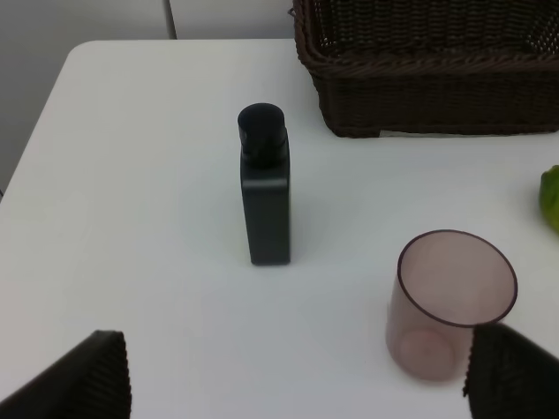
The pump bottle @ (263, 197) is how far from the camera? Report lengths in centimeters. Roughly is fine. 36 centimeters
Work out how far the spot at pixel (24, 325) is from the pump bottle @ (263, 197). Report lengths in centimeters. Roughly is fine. 21 centimeters
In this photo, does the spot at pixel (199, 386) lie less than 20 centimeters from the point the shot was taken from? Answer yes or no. no
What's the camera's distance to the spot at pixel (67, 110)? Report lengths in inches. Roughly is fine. 22 inches
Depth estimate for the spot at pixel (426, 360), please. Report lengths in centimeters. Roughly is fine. 34 centimeters
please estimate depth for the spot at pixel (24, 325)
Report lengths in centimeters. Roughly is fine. 41 centimeters
